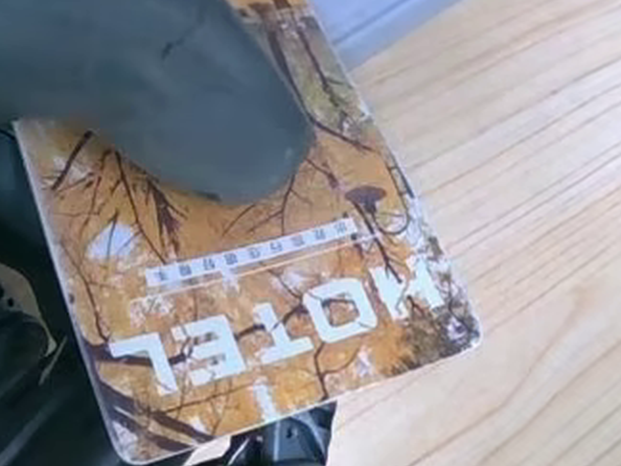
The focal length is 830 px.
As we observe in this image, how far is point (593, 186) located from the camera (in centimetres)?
23.1

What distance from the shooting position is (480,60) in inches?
8.45

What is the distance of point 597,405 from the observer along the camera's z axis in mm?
234

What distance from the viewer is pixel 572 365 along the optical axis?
0.751 feet

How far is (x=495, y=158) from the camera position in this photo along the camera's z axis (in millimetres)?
216

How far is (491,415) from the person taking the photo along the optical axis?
0.216m

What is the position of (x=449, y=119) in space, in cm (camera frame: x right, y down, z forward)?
(3.4, -2.7, 21.0)

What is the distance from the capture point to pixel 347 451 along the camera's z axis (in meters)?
0.196

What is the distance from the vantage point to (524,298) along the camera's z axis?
0.723 ft

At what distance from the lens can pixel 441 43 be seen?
0.689 feet

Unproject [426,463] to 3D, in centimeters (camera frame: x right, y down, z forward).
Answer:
(2.9, 5.9, 20.7)

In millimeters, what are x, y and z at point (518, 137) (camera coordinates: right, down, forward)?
(53, -24, 220)
